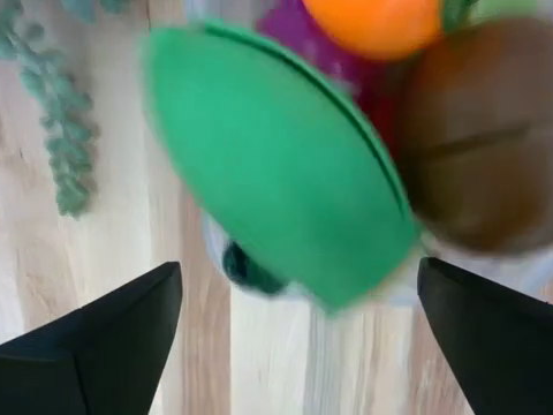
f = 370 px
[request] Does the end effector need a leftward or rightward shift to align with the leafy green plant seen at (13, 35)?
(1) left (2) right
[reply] (1) left
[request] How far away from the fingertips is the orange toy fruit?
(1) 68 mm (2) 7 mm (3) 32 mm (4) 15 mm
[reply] (1) 68 mm
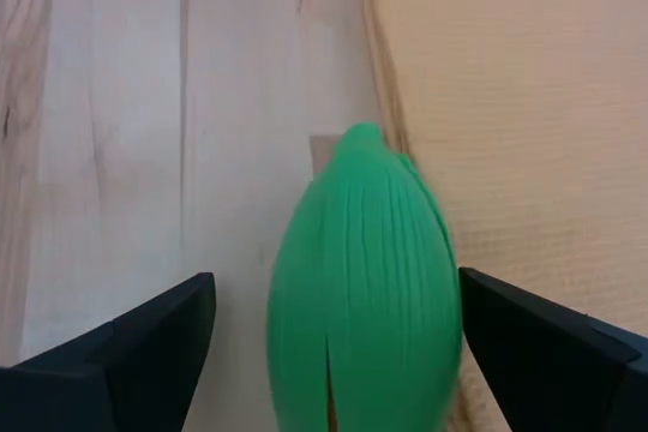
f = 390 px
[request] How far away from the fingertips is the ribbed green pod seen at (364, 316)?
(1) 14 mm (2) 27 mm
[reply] (2) 27 mm
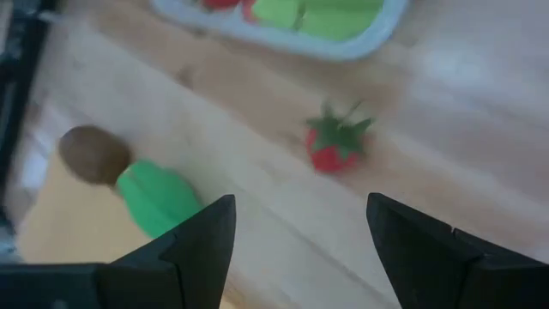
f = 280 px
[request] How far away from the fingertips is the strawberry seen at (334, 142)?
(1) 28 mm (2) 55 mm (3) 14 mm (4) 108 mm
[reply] (2) 55 mm
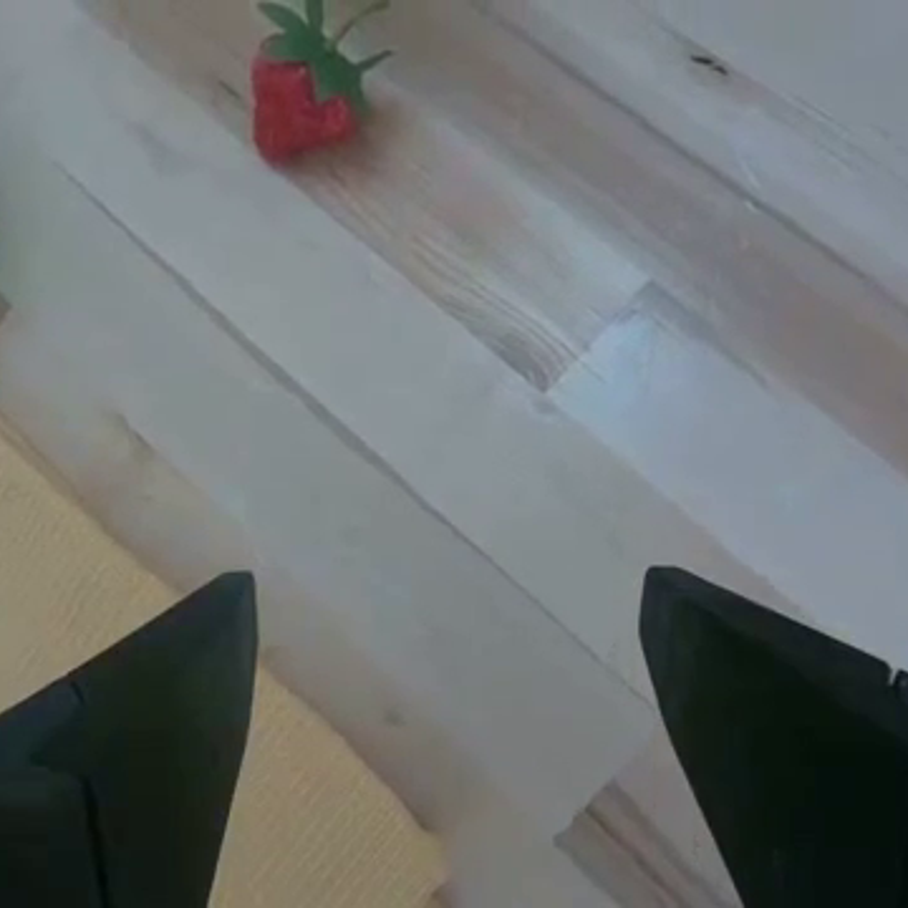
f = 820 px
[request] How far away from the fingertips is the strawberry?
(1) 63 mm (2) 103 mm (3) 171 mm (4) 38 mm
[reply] (3) 171 mm
